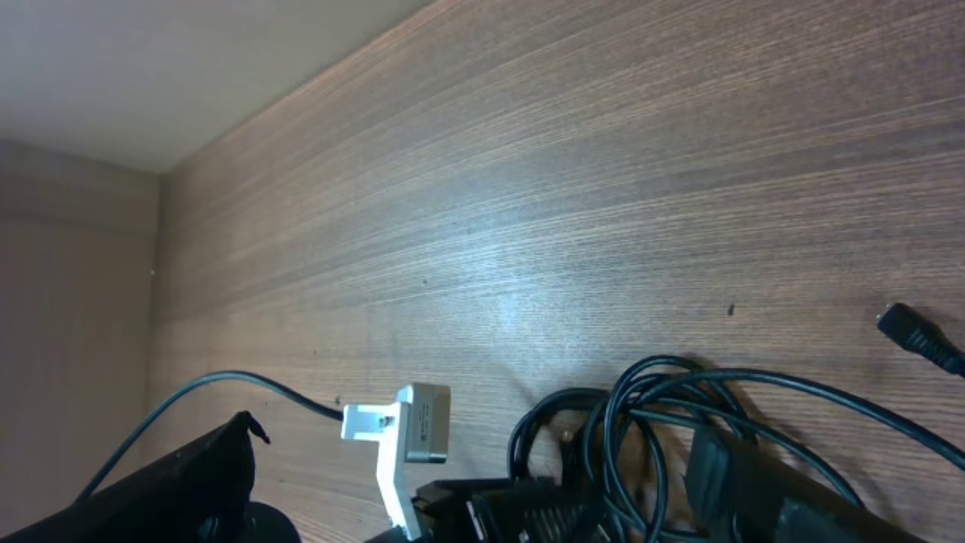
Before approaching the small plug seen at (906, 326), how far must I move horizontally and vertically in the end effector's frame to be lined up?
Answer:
19.6 cm right, 4.4 cm down
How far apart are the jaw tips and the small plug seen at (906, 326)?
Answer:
23.4 cm
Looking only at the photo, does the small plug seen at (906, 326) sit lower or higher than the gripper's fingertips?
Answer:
higher
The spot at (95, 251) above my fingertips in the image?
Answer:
yes
